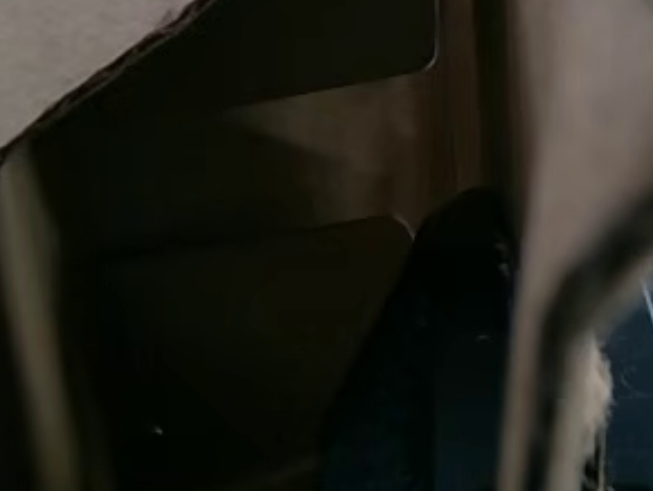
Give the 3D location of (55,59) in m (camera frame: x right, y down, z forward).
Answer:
(-0.017, -0.012, 0.057)

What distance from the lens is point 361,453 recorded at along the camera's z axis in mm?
64

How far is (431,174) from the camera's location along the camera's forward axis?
0.422ft

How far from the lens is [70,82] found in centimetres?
5.6

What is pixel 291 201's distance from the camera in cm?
13.1

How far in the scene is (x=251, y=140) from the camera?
127mm

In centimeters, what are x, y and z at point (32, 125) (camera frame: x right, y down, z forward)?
(-1.8, -0.8, 5.7)

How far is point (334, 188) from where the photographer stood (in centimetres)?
13.1

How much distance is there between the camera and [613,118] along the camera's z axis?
0.173 ft

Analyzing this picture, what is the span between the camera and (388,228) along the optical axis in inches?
5.19

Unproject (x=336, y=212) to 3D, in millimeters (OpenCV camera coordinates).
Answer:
(2, -5, 132)

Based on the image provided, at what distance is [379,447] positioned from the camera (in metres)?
0.06
